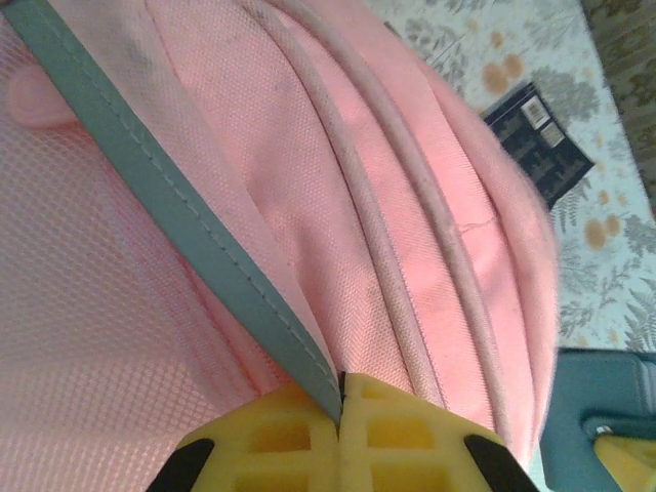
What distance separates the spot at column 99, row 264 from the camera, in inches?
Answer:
3.6 in
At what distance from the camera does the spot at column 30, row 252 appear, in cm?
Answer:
8.9 cm
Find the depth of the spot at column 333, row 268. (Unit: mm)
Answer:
103 mm
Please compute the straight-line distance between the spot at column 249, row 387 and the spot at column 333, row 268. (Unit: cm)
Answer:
3.5 cm
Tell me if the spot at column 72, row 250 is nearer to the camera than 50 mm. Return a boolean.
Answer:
false
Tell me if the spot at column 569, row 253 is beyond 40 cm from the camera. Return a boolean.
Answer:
true
